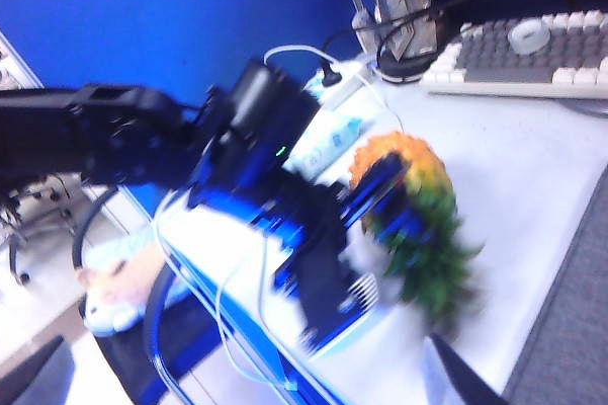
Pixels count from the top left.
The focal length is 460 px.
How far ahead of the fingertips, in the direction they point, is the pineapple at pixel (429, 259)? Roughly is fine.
around 9 in
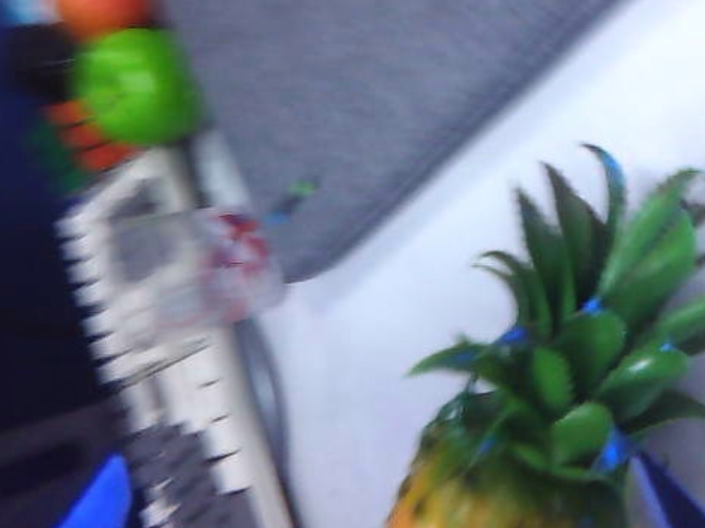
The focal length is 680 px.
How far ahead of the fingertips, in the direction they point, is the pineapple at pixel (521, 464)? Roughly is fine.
around 3 in
